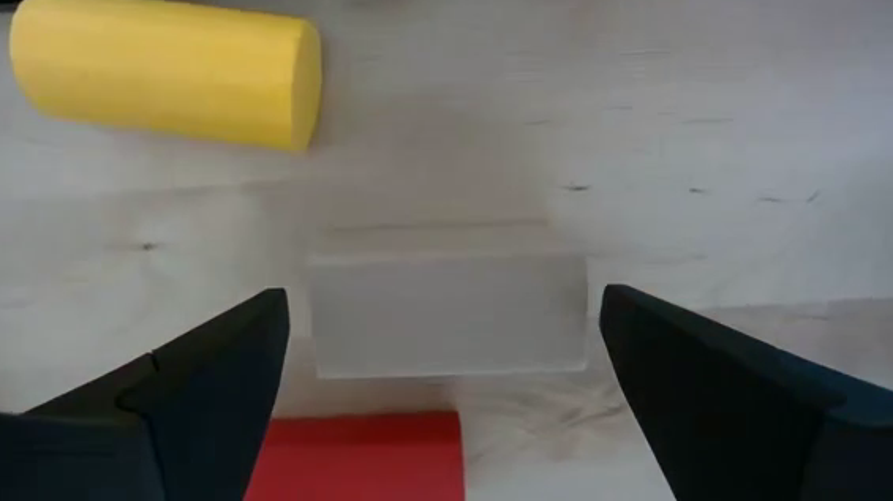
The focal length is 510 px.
Measured along the approach axis, the fingertips are short of the tan block at <448, 312> by 9 mm.
To be level with the yellow cylinder at <168, 67>, the gripper must still advance 17 mm.
Centering the claw on the yellow cylinder at <168, 67> means moving it 59 mm to the left and 49 mm up.
Lining up the fingers on the tan block at <448, 312> means moving them 2 mm to the right and 5 mm down.
